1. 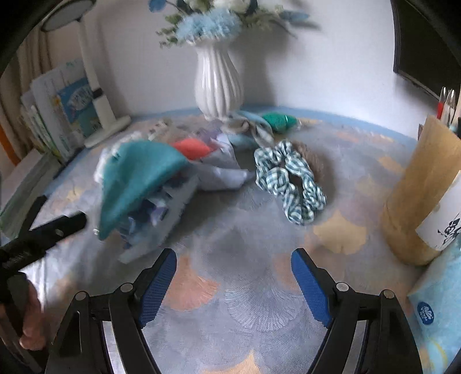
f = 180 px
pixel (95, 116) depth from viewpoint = 15.6 inches
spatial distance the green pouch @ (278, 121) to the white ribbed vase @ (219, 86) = 4.8 inches
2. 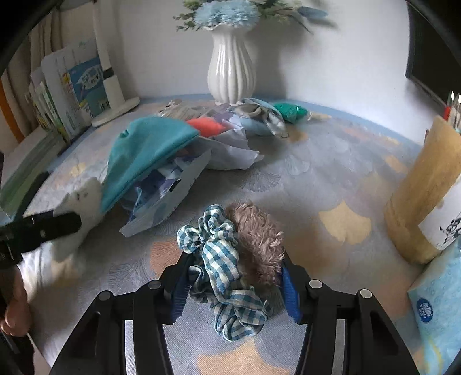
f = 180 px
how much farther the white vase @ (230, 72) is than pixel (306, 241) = 4.4 inches
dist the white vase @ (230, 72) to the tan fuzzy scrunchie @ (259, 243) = 11.2 inches
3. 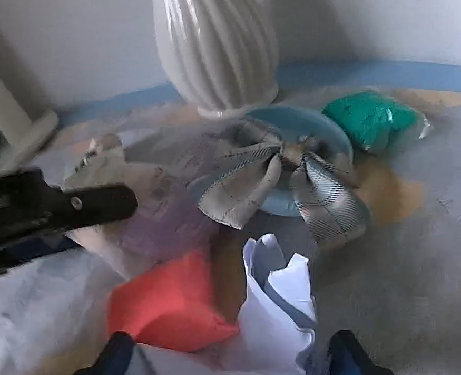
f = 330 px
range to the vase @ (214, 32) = 8.1 inches
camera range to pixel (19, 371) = 5.9 inches
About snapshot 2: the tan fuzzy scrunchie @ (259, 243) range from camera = 3.8 inches
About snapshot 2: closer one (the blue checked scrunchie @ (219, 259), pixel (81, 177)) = the blue checked scrunchie @ (219, 259)
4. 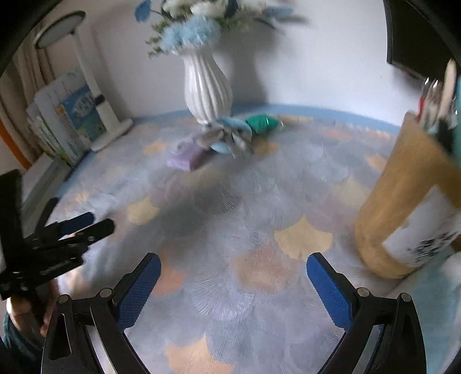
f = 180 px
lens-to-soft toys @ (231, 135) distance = 8.6 inches
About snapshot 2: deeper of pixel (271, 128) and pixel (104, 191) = pixel (271, 128)
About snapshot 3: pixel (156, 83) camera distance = 15.3 inches
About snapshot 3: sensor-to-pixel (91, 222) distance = 5.5 inches
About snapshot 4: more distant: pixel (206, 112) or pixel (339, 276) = pixel (206, 112)
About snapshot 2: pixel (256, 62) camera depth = 11.9 inches
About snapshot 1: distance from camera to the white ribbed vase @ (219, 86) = 10.0 inches
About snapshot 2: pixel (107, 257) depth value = 4.9 inches
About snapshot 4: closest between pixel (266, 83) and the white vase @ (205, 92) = the white vase @ (205, 92)
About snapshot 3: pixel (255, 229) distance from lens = 6.9 inches
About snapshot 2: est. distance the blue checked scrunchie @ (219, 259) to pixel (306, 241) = 3.1 inches
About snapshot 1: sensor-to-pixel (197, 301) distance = 4.5 inches
